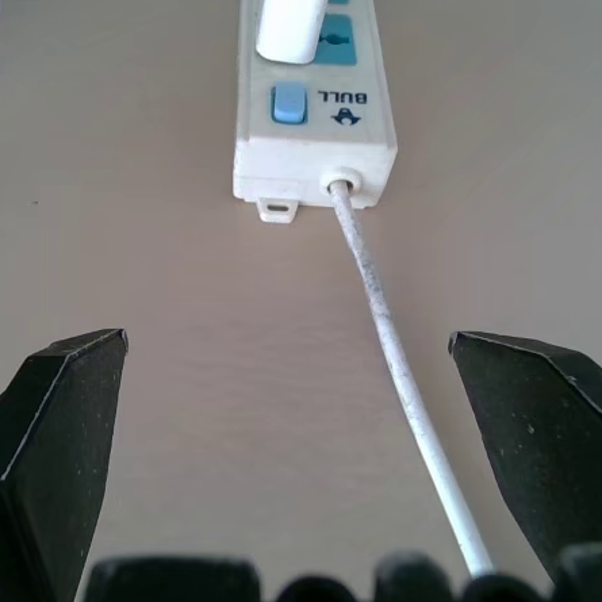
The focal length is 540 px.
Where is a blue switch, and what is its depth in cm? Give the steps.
Position in the image: (288, 94)
Edges: (272, 102), (306, 102)
Size in the image = 306 - 272 = 34 px
True size ≈ 1.3 cm
Distance = focal length * true size / size in the image = 540 * 1.3 / 34 = 20.6 cm
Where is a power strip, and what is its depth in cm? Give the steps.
Position in the image: (315, 127)
Edges: (238, 96), (388, 96)
Size in the image = 388 - 238 = 150 px
True size ≈ 6.1 cm
Distance = focal length * true size / size in the image = 540 * 6.1 / 150 = 22.0 cm
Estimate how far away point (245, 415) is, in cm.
19.3
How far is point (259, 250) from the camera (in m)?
0.23
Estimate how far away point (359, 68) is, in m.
0.22
